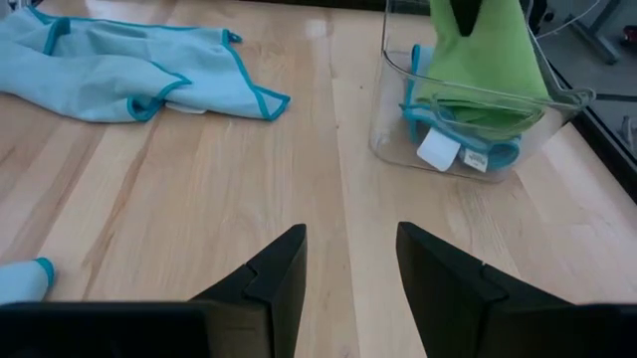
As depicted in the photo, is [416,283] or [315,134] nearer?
[416,283]

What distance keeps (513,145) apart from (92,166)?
1.293 ft

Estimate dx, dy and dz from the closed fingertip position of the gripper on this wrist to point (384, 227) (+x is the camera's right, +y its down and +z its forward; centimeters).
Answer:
(4.6, 2.2, 17.0)

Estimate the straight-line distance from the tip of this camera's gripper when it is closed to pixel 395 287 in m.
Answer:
0.157

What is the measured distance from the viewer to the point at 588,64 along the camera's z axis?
225.1cm

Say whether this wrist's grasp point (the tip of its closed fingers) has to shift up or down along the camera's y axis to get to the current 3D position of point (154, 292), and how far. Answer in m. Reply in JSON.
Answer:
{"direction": "down", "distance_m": 0.061}

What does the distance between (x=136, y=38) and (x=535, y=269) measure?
1.667 ft

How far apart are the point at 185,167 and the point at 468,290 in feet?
0.935

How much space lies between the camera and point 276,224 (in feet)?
0.888

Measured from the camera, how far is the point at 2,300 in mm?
202

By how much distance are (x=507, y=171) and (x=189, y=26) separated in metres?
0.458

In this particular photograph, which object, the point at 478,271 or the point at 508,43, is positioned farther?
the point at 508,43

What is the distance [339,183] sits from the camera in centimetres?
30.5

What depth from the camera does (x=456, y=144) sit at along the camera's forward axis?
325mm

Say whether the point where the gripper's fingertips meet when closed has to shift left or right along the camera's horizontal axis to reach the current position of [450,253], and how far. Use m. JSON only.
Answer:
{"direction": "right", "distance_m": 0.022}

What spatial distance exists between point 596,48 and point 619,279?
2.980m

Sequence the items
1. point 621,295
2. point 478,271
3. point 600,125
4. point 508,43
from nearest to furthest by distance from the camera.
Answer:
1. point 478,271
2. point 621,295
3. point 508,43
4. point 600,125

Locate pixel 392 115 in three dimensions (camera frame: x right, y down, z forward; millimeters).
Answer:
(81, -72, 358)

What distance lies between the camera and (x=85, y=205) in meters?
0.265

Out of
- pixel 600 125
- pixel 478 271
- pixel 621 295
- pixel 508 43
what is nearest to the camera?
pixel 478 271

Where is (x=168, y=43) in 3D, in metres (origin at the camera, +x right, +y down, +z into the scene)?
(-0.186, -0.169, 0.394)

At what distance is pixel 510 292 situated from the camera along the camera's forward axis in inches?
2.38

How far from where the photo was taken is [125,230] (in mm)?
255

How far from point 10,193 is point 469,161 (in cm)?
41.2

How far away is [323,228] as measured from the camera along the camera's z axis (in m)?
0.273

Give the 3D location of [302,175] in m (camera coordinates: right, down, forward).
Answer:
(-0.017, -0.005, 0.307)

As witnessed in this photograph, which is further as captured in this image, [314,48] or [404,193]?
[314,48]
